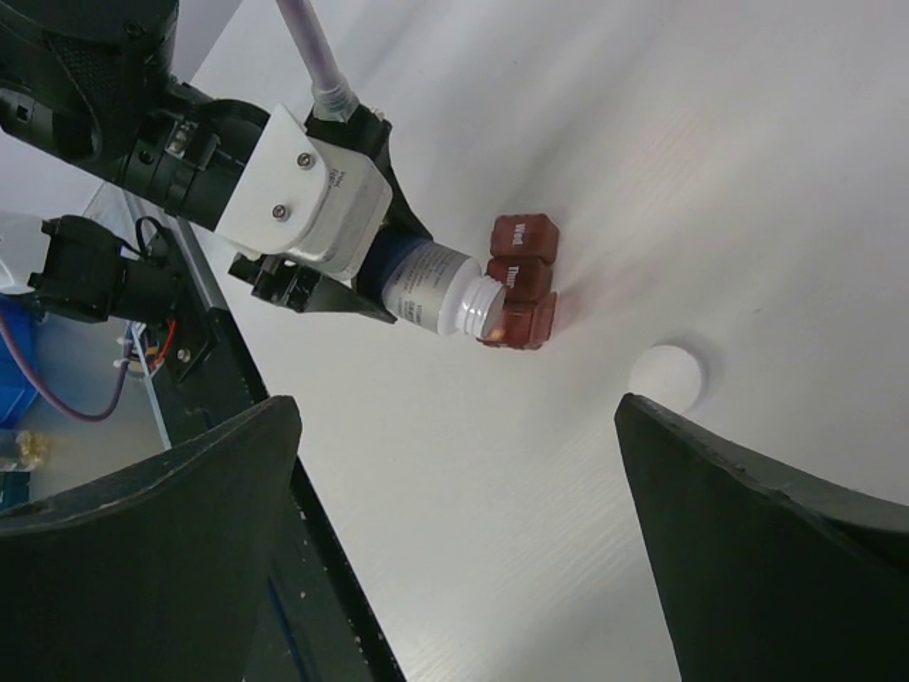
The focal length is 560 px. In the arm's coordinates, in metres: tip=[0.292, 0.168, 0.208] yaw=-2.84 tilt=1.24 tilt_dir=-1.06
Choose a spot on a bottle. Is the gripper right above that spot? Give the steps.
Bottle: pixel (431, 284)
Going straight down, the gripper lands at: (643, 459)
Gap right in the image ~ -0.087 m
Gap up in the image ~ 0.094 m
Image right, in the arm's axes = (cos(yaw), sin(yaw)) = (cos(-2.84), sin(-2.84)) = (-0.955, -0.297)
Image up, in the arm's axes = (-sin(yaw), cos(yaw)) = (0.297, -0.955)
Move = gap right * image right + gap up * image up = -0.087 * (-0.955, -0.297) + 0.094 * (0.297, -0.955) = (0.111, -0.064) m
Target = tip + move = (0.292, 0.168) + (0.111, -0.064) = (0.403, 0.104) m
Distance to move = sqrt(0.111**2 + (-0.064)**2) = 0.128 m
Lined up (within 0.02 m)? 0.128 >= 0.02, so no
